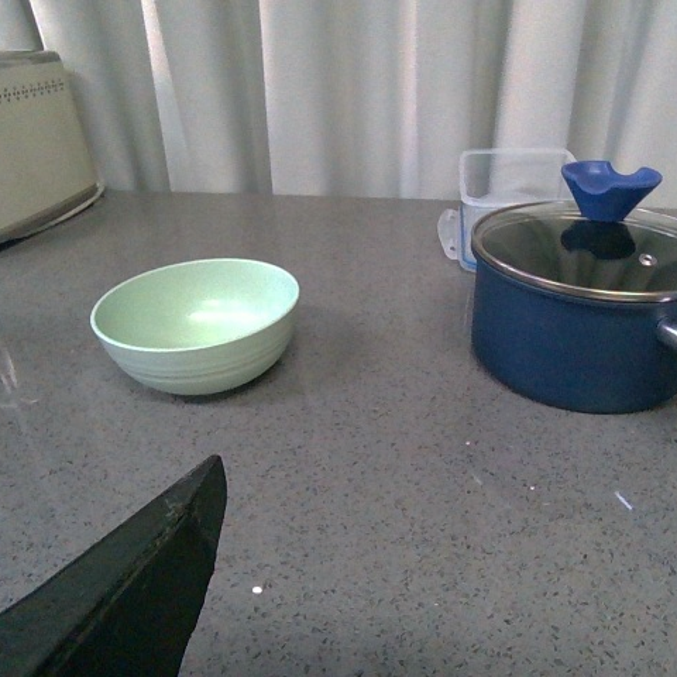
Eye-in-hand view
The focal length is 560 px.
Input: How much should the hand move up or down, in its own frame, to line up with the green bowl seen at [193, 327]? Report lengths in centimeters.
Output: 13.8 down
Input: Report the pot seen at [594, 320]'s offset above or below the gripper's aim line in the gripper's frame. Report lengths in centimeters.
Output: 8.2 down
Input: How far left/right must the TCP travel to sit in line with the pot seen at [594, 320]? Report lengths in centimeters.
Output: 10.5 to the right
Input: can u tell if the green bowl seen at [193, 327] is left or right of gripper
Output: left
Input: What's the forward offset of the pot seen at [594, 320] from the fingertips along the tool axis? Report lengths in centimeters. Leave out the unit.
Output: 21.6
